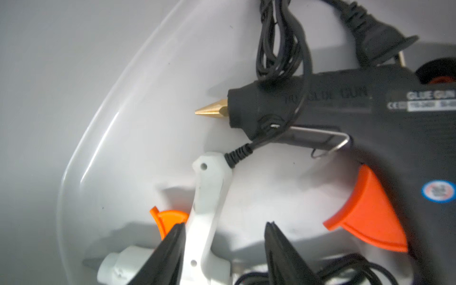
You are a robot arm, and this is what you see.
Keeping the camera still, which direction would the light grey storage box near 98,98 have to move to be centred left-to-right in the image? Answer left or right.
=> right
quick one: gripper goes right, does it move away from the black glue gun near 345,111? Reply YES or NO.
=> NO
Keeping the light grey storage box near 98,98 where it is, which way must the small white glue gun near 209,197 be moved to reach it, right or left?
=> left
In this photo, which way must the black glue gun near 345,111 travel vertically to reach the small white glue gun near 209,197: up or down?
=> down
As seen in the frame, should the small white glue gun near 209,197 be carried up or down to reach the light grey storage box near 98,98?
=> up
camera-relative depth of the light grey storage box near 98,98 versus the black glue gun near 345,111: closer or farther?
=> farther
